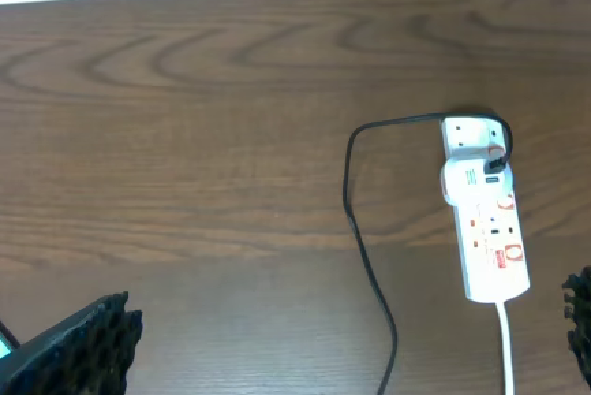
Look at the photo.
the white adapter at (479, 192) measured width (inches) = 2.7
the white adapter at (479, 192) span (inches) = 8.0
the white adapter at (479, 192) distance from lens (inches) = 17.9
